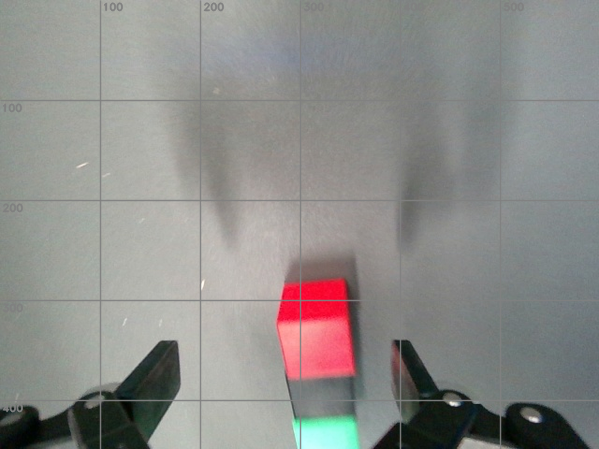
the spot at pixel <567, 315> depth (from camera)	20.1cm.
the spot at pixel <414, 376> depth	11.9cm.
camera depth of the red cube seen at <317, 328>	16.9cm.
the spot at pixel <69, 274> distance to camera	20.5cm.
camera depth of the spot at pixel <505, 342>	20.9cm.
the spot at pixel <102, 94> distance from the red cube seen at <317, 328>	14.8cm.
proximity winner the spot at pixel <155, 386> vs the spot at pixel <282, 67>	The spot at pixel <155, 386>.
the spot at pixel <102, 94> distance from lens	16.8cm.
